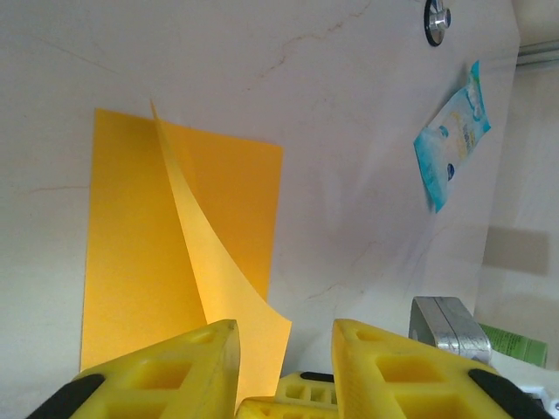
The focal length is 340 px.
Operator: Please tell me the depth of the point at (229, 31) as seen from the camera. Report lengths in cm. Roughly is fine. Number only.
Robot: 16
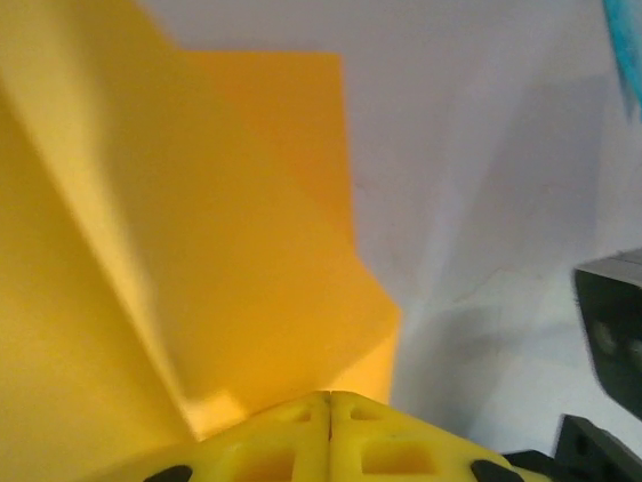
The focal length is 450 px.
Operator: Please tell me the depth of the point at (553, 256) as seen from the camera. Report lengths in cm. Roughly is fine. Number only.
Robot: 21
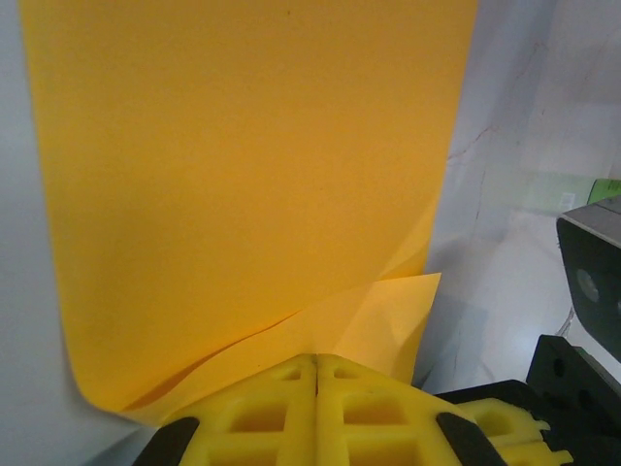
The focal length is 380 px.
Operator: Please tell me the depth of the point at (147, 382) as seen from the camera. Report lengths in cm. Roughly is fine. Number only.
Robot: 6
